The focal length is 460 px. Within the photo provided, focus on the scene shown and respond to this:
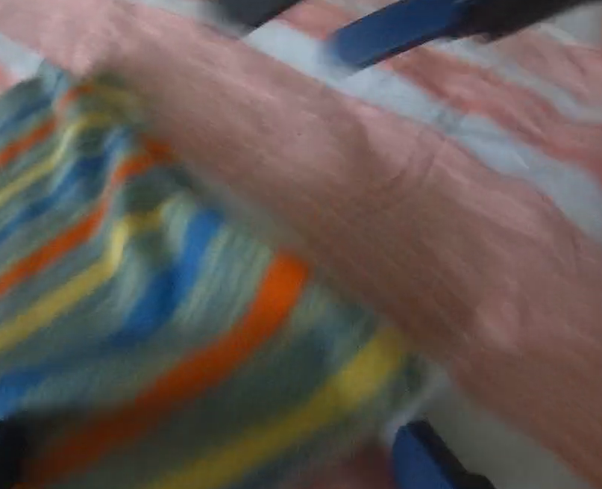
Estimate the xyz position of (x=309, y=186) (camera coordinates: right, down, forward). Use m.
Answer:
(0.004, -0.023, 0.183)

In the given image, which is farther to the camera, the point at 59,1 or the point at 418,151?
the point at 59,1

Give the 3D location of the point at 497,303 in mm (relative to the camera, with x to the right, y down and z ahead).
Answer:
(65, 17, 140)

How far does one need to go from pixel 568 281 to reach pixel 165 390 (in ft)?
0.457

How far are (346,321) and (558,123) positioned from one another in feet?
0.563

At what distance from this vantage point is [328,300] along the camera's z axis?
0.458 feet

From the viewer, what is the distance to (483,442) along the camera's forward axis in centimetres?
10.8

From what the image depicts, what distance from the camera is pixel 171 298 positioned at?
0.137 metres

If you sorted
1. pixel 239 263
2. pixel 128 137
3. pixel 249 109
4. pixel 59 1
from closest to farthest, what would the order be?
pixel 239 263 → pixel 128 137 → pixel 249 109 → pixel 59 1

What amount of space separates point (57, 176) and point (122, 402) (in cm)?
11.8

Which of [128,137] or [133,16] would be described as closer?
[128,137]

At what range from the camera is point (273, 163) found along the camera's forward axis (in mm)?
193

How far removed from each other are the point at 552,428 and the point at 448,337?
0.042 m

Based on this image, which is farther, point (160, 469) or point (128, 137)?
point (128, 137)

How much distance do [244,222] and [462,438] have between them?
0.105m

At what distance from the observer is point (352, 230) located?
165 millimetres

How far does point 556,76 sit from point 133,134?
0.831ft

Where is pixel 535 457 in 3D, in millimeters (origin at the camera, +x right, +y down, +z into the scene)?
(66, 53, 103)

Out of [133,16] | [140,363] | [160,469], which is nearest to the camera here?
[160,469]

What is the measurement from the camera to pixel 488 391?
0.389ft

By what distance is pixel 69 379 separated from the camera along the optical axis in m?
0.115

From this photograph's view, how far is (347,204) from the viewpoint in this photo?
0.175m

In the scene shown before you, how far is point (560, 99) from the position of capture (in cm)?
23.1
